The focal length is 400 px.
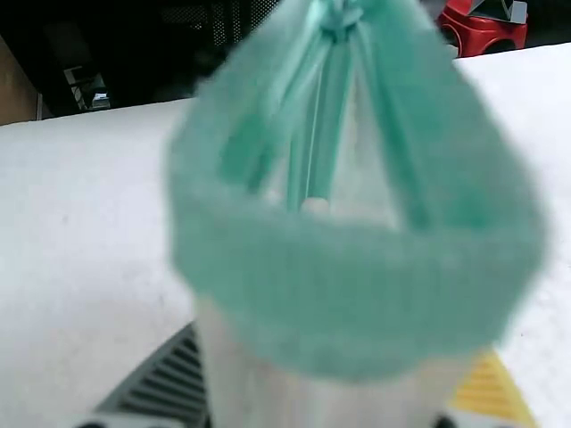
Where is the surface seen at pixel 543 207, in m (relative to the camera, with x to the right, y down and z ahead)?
(0.214, -0.007, 0.336)

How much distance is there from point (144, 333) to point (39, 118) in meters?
1.27

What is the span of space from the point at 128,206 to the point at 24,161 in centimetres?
12.7

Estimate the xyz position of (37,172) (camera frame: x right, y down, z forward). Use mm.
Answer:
(-227, -39, 370)

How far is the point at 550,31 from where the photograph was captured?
1.72 m

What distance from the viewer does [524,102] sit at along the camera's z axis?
18.17 inches

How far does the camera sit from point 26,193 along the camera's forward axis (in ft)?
1.15

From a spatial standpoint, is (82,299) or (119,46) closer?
(82,299)

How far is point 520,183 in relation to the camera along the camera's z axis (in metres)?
0.35

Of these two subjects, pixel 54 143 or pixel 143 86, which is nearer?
pixel 54 143

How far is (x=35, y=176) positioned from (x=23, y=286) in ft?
0.41

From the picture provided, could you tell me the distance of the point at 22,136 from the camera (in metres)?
0.41

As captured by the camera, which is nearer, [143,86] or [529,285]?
[529,285]

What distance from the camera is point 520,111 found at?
0.45 meters

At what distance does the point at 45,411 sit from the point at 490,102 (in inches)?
19.60

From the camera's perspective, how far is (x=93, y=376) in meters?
0.24

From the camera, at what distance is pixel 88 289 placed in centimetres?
28.2

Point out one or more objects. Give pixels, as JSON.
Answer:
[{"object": "teal pouch", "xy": [357, 295]}]
